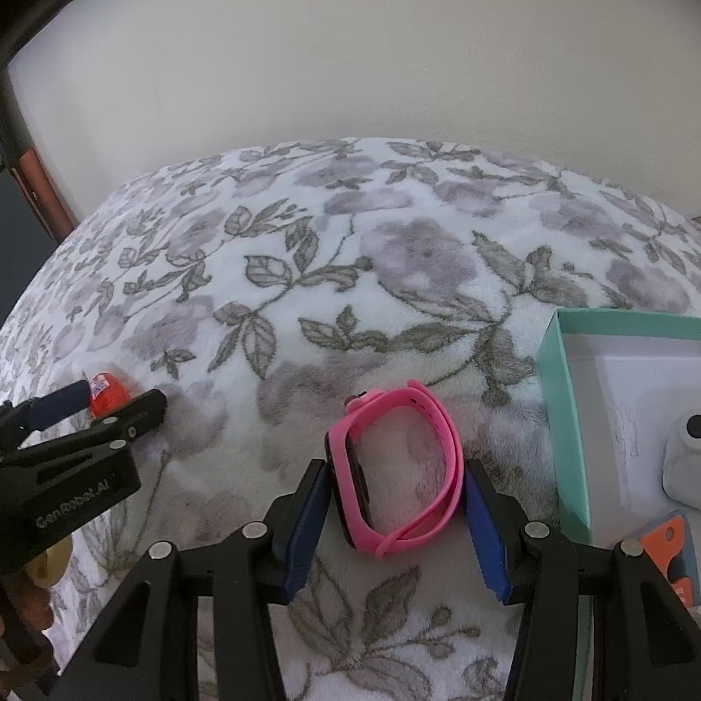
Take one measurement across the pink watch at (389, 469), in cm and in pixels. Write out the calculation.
Physical size ≈ 4.7 cm
Endpoints: (335, 484), (461, 451)
Apparent size = sqrt((461 - 335)^2 + (484 - 451)^2) = 130 px
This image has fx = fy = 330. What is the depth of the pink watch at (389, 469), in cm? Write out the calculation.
Depth = focal length * physical size / apparent size = 330 * 4.7 / 130 = 11.9 cm
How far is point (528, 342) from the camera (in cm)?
14.8
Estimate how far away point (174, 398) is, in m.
0.151
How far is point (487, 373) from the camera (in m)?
0.142
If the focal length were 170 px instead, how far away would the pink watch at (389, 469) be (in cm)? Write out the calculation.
Depth = focal length * physical size / apparent size = 170 * 4.7 / 130 = 6.1 cm
